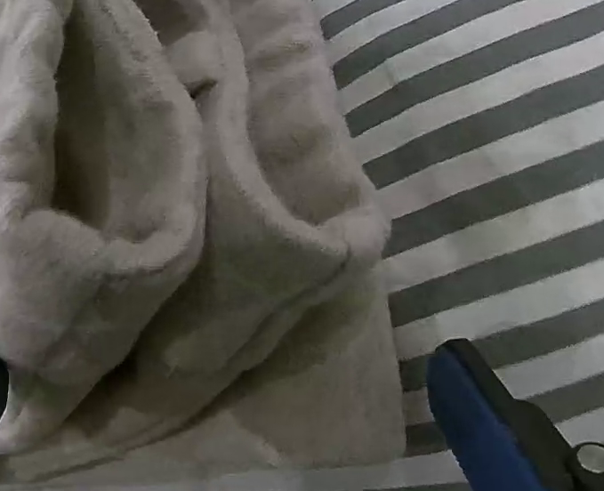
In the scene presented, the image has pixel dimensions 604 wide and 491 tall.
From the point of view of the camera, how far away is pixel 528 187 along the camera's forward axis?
0.392 ft

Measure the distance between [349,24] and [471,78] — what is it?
0.044 meters

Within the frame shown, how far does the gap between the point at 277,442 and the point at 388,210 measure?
64 millimetres

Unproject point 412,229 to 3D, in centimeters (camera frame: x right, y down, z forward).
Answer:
(2.7, -0.3, 13.3)

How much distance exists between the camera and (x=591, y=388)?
10.8cm

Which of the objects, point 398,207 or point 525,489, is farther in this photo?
point 398,207

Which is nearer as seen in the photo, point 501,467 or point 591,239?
point 501,467

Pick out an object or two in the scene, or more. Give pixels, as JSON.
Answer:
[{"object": "pants", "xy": [150, 140]}]

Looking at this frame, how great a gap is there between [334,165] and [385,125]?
3.2cm

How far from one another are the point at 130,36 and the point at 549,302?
4.21 inches

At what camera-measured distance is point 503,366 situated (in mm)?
119

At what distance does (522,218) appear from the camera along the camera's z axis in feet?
0.392

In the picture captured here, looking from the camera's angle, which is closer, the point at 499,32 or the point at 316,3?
the point at 499,32

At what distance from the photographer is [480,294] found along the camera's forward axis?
12.3cm

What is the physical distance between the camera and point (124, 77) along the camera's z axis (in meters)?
0.098

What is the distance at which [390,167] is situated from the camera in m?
0.138

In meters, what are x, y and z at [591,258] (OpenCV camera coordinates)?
(0.065, 0.004, 0.111)

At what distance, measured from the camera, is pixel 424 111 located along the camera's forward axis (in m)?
0.135
